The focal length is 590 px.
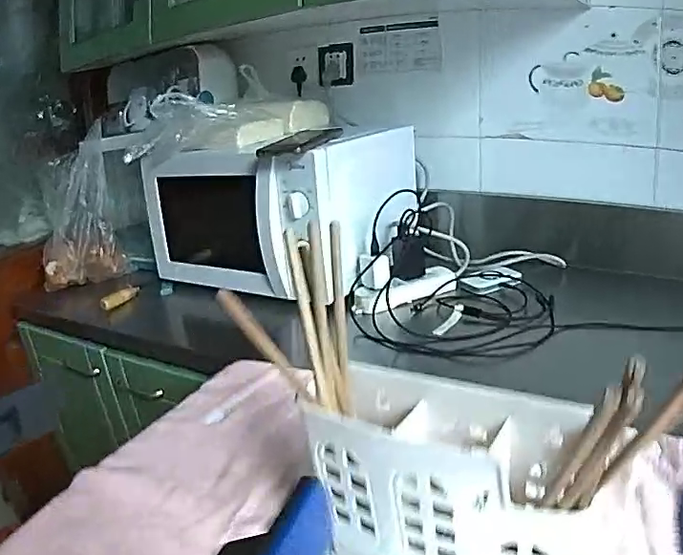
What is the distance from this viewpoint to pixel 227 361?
81.9cm

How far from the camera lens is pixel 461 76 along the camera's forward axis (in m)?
1.044

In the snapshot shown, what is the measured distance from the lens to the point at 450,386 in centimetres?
36.8

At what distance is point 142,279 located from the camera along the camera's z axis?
1.190 m

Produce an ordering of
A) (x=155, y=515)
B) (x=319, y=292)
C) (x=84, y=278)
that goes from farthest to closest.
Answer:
(x=84, y=278) > (x=155, y=515) > (x=319, y=292)

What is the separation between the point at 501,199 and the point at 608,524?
758mm

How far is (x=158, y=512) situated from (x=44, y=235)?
41.48 inches

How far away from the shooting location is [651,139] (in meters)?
0.888

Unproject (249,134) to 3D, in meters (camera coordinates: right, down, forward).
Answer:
(-0.164, -0.242, 0.982)

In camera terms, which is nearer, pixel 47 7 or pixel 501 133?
pixel 501 133

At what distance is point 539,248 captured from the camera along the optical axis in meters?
1.041

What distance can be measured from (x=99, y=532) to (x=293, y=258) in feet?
1.030

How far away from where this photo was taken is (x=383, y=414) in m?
0.400

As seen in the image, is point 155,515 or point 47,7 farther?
point 47,7

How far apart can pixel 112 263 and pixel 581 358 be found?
0.967 m

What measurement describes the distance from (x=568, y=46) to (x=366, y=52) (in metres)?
0.405

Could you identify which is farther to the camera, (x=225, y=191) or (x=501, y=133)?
(x=501, y=133)

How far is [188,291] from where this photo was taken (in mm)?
1099

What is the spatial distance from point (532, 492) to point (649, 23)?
0.848 meters

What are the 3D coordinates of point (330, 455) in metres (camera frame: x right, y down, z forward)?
(-0.010, 0.113, 0.369)

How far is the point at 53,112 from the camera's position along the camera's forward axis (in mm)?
1352

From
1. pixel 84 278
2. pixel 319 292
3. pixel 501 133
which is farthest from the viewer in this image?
pixel 84 278

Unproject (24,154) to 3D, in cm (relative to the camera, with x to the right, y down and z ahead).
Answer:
(-81.1, -31.4, 129.9)
